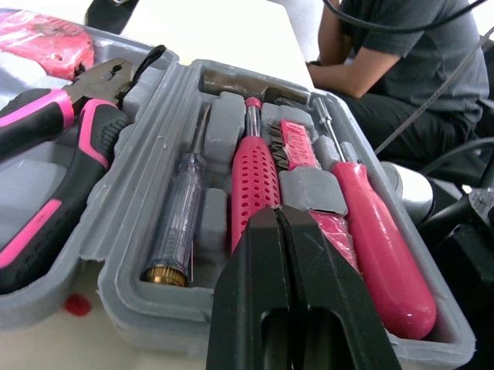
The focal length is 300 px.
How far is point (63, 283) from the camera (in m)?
0.078
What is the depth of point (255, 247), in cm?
7.1
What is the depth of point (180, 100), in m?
0.163
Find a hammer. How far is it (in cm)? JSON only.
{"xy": [217, 81], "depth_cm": 20.2}
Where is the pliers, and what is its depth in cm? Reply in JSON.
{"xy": [40, 113], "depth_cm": 12.0}
